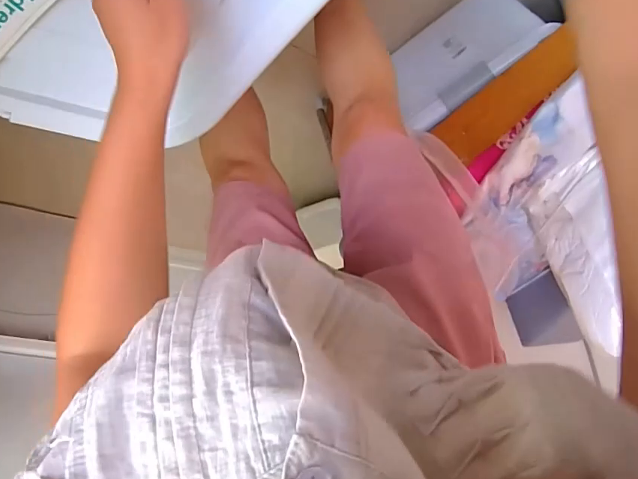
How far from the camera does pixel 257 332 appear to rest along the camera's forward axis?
0.170 meters

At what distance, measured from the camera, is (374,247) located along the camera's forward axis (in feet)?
1.737

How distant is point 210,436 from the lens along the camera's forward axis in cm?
13.8

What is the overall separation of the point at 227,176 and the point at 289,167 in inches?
30.68

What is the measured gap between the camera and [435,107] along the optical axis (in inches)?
33.69

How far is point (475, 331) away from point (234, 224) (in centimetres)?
33.0

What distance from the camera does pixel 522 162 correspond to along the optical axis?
707mm

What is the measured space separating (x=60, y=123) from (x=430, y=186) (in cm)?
42.1

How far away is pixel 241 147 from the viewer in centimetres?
66.1

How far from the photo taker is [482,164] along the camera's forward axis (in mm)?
737

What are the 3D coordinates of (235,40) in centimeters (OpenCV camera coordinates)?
(-7.9, -20.0, 42.6)

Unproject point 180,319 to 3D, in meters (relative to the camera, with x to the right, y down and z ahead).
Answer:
(-0.055, 0.032, 0.178)

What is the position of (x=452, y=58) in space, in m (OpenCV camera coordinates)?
(0.287, -0.382, 0.895)

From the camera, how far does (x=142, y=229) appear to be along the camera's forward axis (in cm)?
31.1

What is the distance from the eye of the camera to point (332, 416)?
13.3cm
